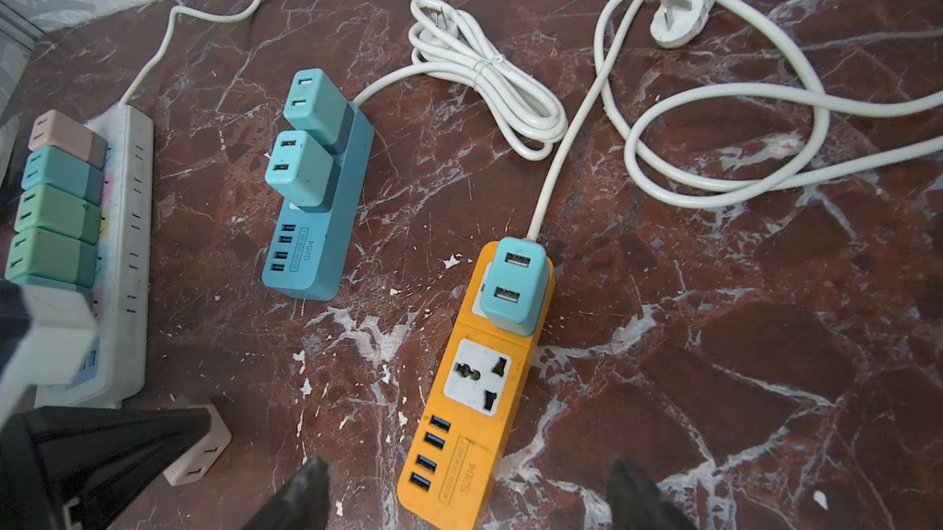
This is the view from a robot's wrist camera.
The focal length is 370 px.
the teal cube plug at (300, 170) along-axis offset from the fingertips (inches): 8
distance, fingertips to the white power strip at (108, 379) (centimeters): 35
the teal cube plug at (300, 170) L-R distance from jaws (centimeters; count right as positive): -11
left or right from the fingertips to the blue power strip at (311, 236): left
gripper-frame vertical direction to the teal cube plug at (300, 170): up
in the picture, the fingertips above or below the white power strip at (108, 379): below
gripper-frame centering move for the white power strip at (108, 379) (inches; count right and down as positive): -11, 5
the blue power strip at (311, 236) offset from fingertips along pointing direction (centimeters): 20
